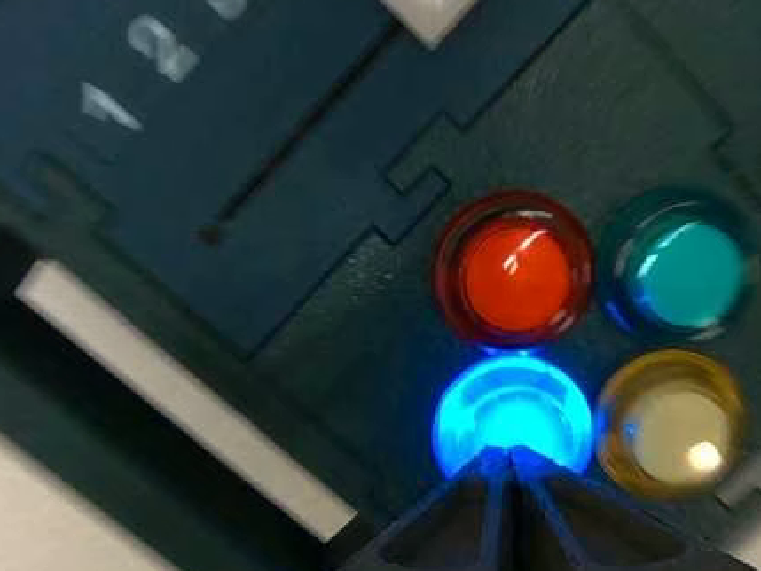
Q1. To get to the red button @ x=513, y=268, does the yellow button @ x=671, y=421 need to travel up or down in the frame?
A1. up

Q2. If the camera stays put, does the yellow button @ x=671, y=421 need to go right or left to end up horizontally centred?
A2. left

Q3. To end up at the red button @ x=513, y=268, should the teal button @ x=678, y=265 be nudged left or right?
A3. left

